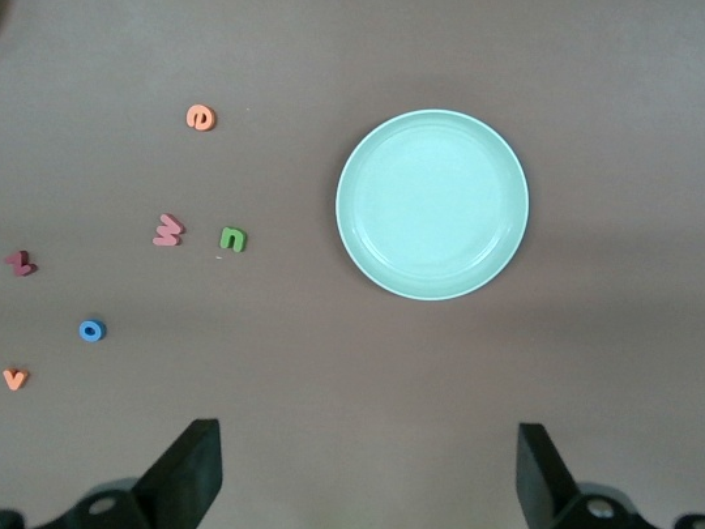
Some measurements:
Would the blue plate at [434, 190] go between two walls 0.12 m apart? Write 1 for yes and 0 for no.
0
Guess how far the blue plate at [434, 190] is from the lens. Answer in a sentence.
The camera is separated from the blue plate at [434, 190] by 0.536 m.
